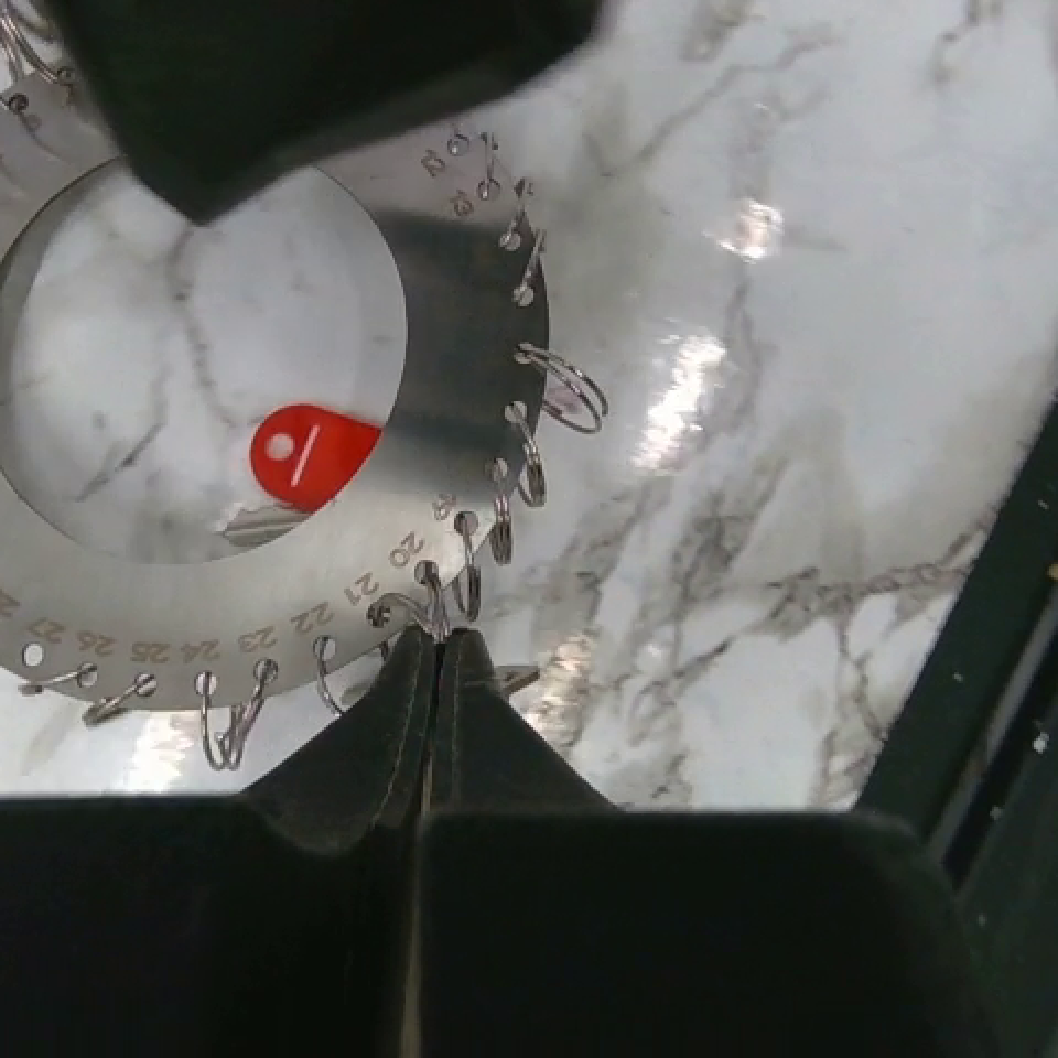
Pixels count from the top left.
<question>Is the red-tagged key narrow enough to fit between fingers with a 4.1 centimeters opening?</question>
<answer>Yes.</answer>
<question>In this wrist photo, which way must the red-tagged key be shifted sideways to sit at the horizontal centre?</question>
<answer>right</answer>
